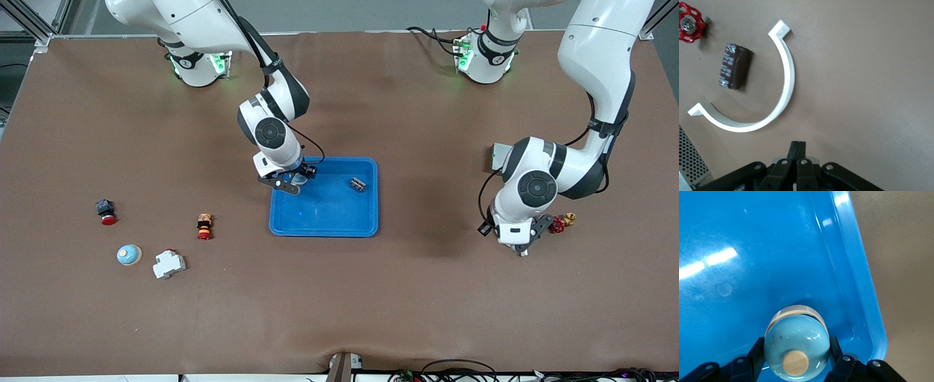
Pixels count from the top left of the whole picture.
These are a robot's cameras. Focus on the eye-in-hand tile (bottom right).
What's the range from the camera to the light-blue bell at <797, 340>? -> It's roughly 11.9 centimeters from the lens.
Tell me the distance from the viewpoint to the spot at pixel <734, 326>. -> 17.2 centimeters, roughly.
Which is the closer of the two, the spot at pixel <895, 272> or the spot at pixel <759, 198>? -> It's the spot at pixel <759, 198>.
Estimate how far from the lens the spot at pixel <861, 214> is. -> Around 14.4 centimeters.
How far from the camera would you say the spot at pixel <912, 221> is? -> Looks like 14.7 centimeters.
